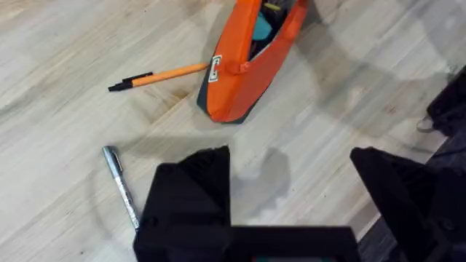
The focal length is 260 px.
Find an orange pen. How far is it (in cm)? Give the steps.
Pixel: (146, 78)
Opposite edges: (109, 88), (205, 64)
Apparent size = √((205 - 109)² + (88 - 64)²) = 99 px
Physical size ≈ 14.2 cm
Distance from the camera = focal length × physical size / apparent size = 260 × 14.2 / 99 = 37.3 cm
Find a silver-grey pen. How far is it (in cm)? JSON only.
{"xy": [111, 151], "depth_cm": 36.2}
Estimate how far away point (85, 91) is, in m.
0.369
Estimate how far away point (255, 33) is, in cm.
39.8
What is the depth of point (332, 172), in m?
0.435
